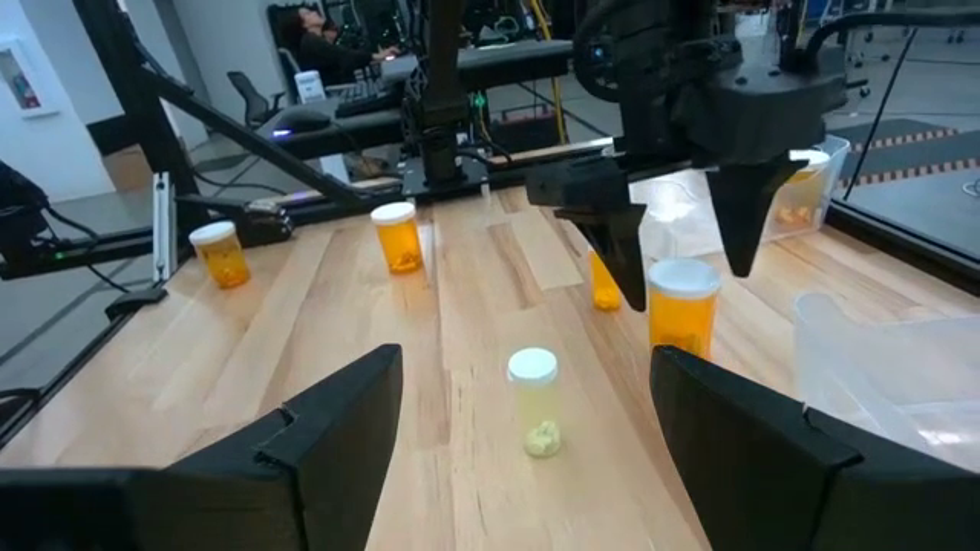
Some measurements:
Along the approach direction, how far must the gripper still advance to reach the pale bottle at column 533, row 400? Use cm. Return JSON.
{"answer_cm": 13.9}
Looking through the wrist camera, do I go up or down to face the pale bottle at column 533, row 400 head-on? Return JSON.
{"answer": "down"}
